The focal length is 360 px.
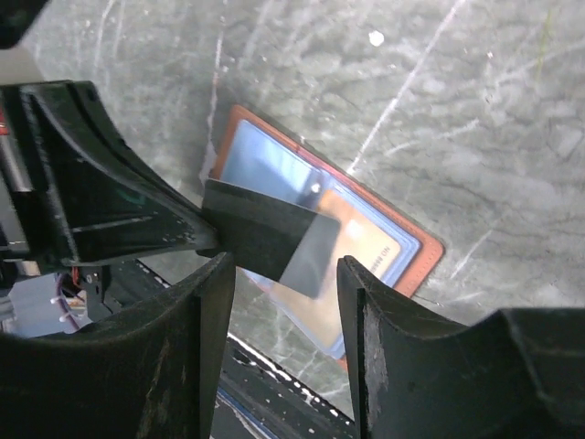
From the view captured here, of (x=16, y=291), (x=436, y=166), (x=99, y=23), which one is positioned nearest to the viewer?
(x=436, y=166)

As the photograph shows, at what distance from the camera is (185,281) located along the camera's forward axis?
0.367 ft

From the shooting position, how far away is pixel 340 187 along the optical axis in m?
0.206

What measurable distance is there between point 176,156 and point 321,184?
14.5 cm

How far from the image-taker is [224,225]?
225 mm

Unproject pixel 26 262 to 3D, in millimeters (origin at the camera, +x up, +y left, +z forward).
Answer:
(-24, 146, 191)

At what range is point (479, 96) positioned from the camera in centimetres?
15.8

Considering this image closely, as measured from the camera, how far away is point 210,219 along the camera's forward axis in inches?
8.84

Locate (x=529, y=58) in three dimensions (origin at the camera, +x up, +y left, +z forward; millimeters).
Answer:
(65, -94, 146)

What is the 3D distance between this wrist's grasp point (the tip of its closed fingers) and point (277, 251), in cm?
7.6

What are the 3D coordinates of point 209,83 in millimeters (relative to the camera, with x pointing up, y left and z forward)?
(96, 65, 259)

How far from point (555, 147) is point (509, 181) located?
2.1 cm

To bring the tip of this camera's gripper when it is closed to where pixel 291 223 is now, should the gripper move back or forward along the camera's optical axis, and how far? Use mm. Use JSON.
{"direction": "forward", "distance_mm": 68}

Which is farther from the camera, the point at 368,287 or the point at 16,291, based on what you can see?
the point at 16,291

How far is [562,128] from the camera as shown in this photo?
0.469 ft

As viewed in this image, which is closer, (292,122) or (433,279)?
(433,279)

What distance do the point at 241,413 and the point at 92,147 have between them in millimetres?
233

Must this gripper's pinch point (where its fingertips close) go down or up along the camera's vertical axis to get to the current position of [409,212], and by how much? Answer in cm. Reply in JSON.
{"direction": "up", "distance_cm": 1.9}

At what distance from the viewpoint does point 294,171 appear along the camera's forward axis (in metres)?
0.219

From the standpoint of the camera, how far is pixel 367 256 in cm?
19.9

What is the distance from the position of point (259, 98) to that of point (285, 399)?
21.5 cm

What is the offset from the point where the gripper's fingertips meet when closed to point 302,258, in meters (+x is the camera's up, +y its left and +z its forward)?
(-0.008, -0.005, 0.071)

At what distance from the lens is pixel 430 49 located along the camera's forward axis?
168 millimetres

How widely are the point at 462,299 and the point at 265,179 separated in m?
0.133

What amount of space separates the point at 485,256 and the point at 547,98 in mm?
72

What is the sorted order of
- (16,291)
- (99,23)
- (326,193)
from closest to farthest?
(326,193) → (99,23) → (16,291)

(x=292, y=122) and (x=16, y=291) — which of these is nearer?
(x=292, y=122)
